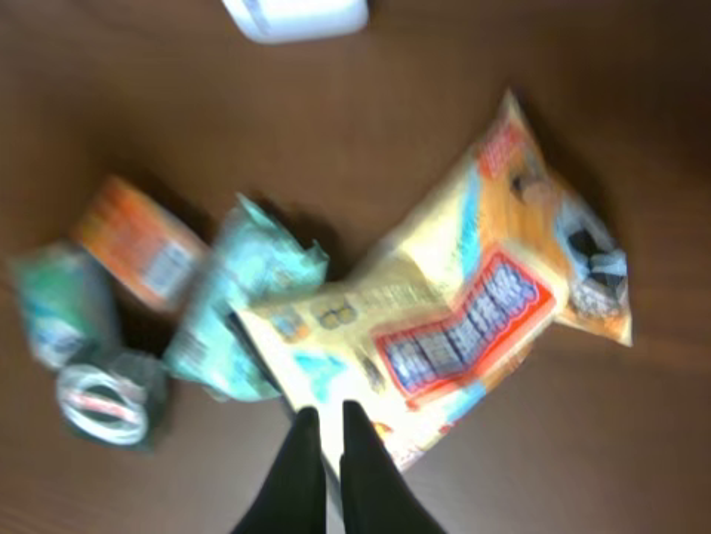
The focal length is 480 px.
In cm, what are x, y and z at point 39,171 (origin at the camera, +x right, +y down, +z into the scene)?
(-25.6, -7.7, 36.6)

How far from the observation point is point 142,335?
1.115ft

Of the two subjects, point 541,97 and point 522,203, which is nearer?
point 522,203

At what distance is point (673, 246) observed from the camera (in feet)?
0.928

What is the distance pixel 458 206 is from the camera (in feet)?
0.848

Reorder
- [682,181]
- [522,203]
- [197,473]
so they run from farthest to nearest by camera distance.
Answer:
[197,473] → [682,181] → [522,203]

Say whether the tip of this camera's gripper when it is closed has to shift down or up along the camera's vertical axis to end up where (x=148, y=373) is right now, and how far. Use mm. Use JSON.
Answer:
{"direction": "down", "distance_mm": 33}

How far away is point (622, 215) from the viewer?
0.946 feet

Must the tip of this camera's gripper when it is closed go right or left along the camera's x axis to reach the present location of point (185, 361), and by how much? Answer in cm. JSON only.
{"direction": "left", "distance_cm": 10.2}

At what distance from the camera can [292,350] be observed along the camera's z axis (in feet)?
0.823

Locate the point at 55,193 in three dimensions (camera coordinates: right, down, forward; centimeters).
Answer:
(-23.9, -5.8, 36.2)

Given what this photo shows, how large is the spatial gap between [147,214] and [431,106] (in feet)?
0.659

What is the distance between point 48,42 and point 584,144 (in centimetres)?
41.2

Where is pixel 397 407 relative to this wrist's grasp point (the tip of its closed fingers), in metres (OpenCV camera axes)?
(0.027, 0.031, 0.131)

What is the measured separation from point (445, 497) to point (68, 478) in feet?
0.903

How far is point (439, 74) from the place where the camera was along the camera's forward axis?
1.026ft

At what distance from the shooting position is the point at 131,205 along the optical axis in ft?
1.041

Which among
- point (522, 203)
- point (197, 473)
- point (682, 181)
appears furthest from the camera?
point (197, 473)

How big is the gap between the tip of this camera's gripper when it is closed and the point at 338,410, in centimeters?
14.8

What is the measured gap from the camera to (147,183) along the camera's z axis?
0.347 metres

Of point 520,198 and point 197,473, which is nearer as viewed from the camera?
point 520,198

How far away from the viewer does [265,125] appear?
0.332m

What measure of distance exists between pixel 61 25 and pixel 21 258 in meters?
0.194

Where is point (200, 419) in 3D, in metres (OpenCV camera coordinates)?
(-0.108, 0.106, 0.328)

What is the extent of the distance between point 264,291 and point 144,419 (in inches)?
4.58

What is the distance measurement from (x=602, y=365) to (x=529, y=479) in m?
0.078

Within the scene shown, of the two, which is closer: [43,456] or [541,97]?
[541,97]
